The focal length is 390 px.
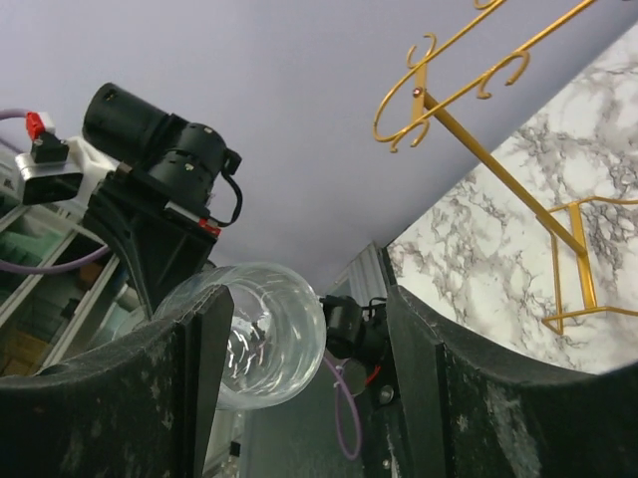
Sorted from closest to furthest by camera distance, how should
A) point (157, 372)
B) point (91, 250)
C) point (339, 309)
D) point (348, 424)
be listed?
point (157, 372)
point (339, 309)
point (348, 424)
point (91, 250)

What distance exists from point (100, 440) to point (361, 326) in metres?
0.603

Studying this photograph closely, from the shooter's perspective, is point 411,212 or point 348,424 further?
point 411,212

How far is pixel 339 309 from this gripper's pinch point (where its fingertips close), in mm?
489

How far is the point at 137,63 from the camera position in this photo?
2.220ft

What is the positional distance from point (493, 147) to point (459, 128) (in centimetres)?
51.6

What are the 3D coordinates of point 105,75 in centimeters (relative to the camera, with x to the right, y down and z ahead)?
(-38.6, -29.7, 68.7)

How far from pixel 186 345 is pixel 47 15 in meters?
0.781

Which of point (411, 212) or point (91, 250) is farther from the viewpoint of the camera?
point (91, 250)

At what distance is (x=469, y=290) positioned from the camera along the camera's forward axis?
2.023 feet

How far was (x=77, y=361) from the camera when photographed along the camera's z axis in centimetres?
7.7

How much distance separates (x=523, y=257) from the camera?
22.25 inches

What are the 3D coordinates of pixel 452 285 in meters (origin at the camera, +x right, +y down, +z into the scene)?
(0.217, 0.073, 0.652)

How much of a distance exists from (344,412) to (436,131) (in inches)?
22.10

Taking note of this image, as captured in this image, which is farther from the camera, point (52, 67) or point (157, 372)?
point (52, 67)

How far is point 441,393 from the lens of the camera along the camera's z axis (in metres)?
0.079

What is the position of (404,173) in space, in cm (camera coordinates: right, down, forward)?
(17.3, -14.3, 82.3)

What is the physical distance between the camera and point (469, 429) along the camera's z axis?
2.52 inches

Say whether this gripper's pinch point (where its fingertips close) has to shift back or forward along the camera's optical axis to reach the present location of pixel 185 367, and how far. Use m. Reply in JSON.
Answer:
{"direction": "back", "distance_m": 0.050}

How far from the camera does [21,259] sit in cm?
219.0

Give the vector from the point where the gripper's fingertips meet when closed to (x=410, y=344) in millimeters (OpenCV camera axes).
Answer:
(30, 9, -42)

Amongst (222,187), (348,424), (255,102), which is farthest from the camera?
(222,187)

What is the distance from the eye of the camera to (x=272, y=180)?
0.819 m

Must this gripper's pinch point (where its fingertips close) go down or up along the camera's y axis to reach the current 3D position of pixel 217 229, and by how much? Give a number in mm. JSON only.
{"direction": "up", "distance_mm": 30}

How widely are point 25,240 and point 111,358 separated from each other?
2.775 m

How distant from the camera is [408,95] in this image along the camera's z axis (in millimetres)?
731

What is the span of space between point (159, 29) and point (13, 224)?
2.265 metres
